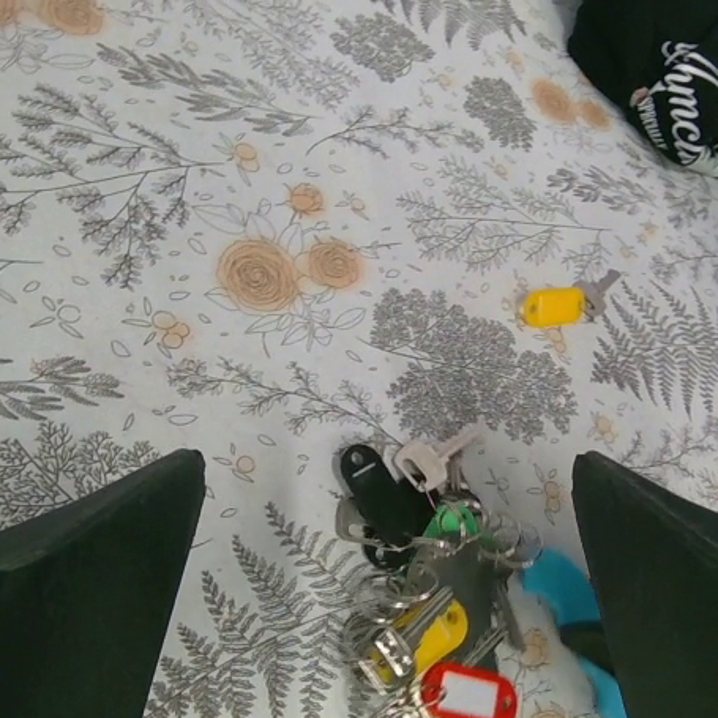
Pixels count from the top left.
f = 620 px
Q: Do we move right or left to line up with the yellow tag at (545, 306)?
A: To grasp the yellow tag at (545, 306), the jaws have to slide right.
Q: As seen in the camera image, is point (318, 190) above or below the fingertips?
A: Point (318, 190) appears above the fingertips in the camera image.
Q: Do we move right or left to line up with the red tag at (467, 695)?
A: To grasp the red tag at (467, 695), the jaws have to slide right.
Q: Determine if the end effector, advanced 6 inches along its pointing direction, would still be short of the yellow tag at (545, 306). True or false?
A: True
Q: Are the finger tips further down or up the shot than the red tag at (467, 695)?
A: The finger tips are further up in the shot.
